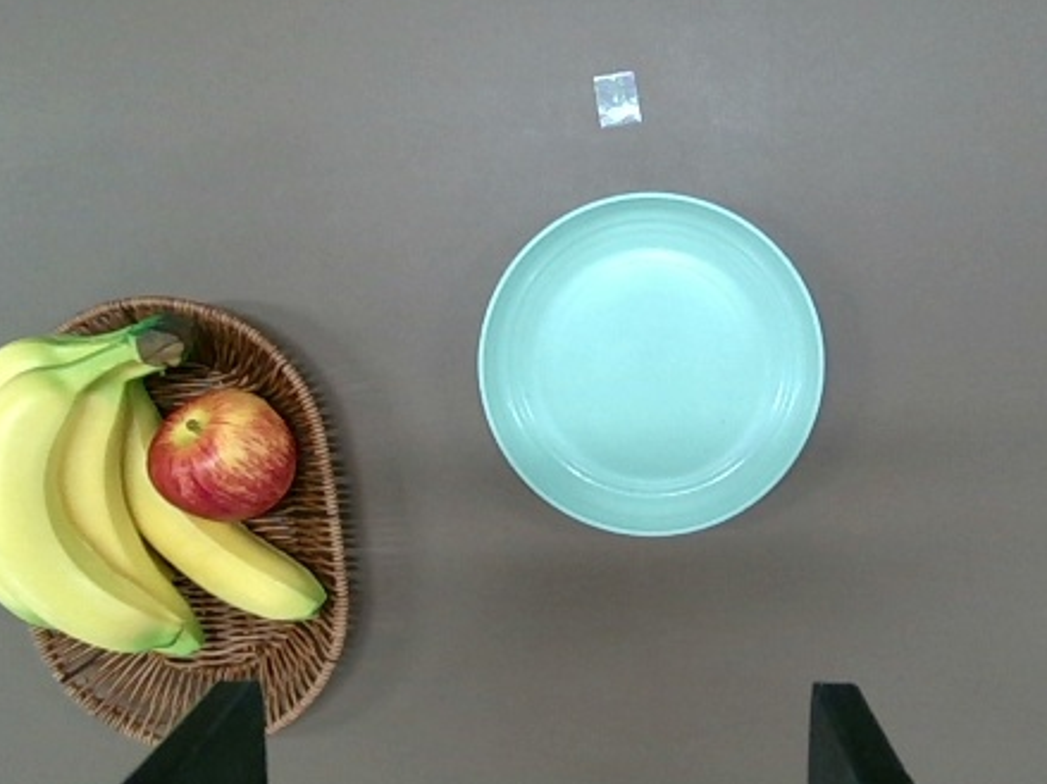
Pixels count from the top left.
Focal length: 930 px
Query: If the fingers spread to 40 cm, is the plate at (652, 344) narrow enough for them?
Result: Yes.
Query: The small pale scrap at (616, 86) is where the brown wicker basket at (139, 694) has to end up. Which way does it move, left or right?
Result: Right.
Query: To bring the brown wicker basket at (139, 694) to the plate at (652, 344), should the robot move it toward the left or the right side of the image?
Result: Right.
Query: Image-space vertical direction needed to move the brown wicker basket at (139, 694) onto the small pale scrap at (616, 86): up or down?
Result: Up.
